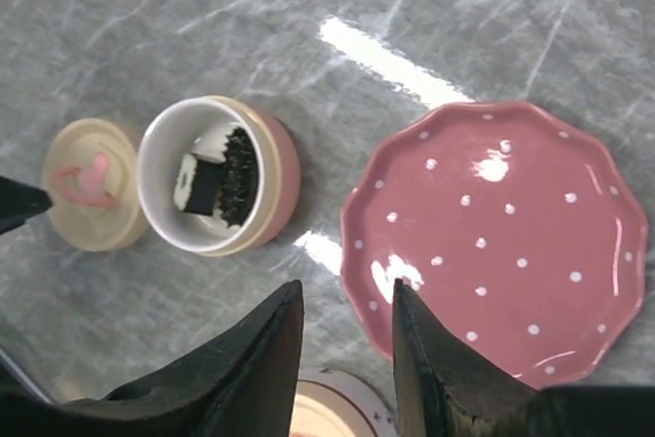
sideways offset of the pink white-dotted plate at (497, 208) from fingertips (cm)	right: 9.2
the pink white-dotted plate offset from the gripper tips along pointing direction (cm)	15.5
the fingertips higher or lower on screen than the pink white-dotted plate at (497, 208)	lower
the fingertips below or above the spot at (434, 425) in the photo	above
